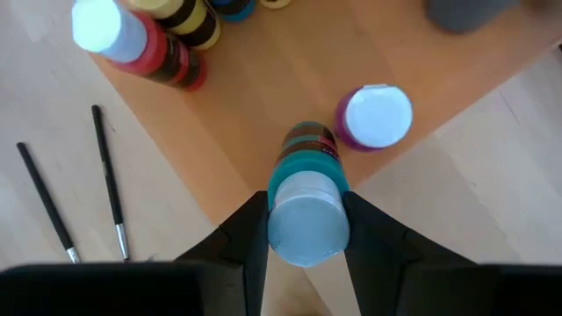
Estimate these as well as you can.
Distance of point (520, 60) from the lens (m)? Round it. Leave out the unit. 0.20
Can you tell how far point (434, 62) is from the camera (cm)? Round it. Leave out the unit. 21
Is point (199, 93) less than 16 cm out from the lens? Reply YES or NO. NO
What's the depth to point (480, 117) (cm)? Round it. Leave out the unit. 20
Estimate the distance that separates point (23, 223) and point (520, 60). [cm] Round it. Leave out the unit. 43
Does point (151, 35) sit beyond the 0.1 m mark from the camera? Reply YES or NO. YES
